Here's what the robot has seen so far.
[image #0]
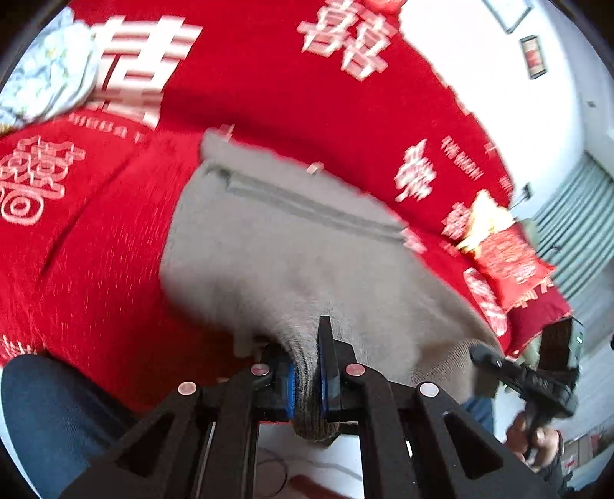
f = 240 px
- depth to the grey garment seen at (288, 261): 261 mm
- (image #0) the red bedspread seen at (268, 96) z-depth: 422 mm
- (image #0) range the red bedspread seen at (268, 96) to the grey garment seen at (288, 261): 403 mm
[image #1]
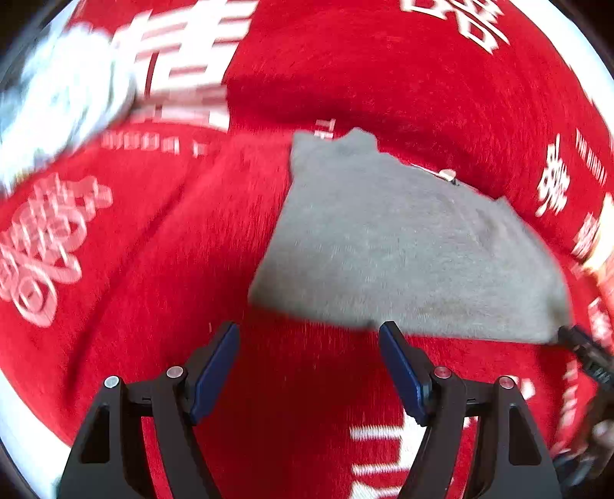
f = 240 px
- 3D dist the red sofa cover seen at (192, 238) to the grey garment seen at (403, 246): 173 mm
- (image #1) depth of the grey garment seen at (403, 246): 188 mm
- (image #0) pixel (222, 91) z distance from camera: 386 mm
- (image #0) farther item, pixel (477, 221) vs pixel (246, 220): pixel (477, 221)
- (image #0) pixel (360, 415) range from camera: 65 mm
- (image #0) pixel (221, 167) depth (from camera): 295 mm
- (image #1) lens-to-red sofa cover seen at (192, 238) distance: 171 mm
